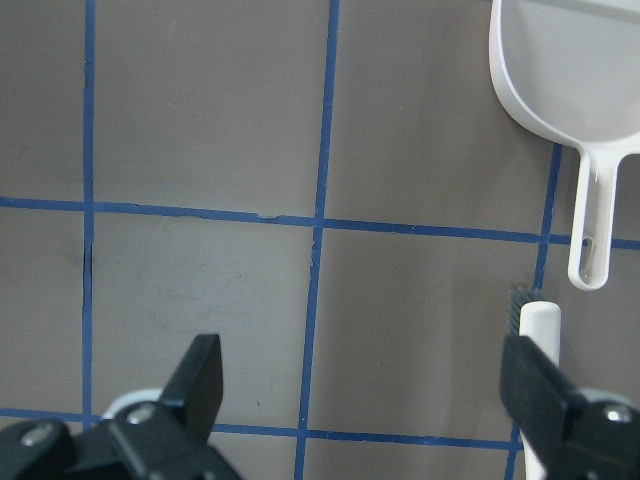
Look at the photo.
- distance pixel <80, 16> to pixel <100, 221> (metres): 0.205
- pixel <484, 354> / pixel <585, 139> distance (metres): 0.250
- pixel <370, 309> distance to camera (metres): 0.489
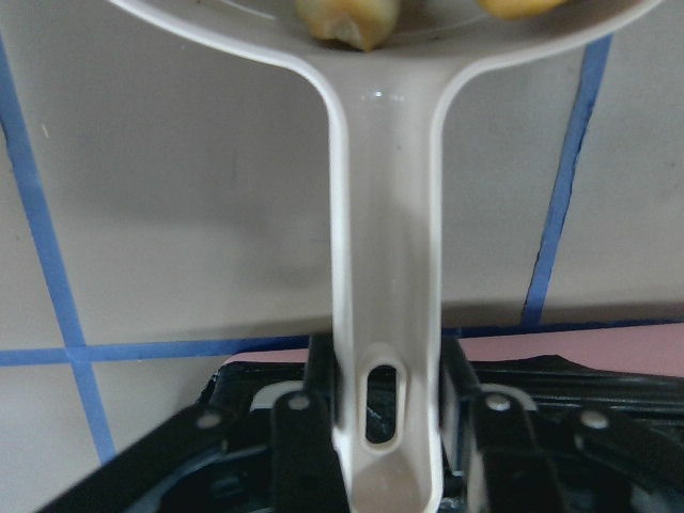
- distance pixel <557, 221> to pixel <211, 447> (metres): 0.205
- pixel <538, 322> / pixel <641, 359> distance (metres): 0.051
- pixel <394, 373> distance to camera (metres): 0.160
